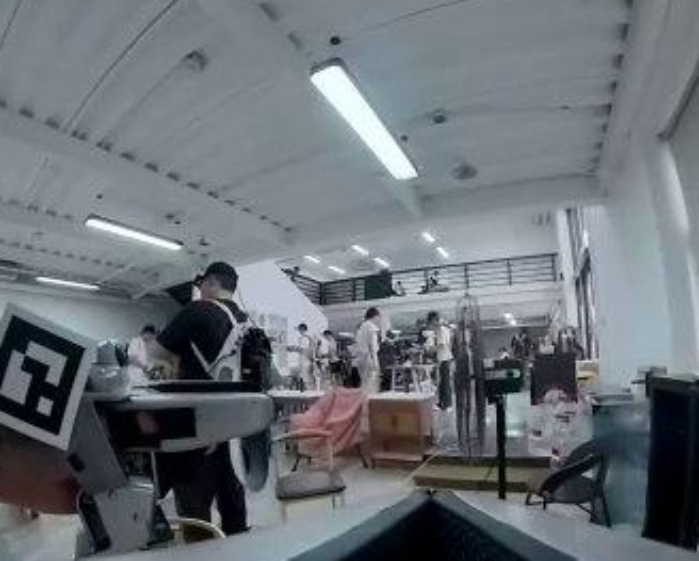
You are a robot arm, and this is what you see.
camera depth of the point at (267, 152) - 2.98 metres
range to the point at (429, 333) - 4.27 metres
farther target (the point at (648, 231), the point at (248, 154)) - the point at (248, 154)
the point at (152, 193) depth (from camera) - 3.52 metres
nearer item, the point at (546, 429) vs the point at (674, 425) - the point at (674, 425)
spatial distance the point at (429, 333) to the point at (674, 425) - 3.75 metres
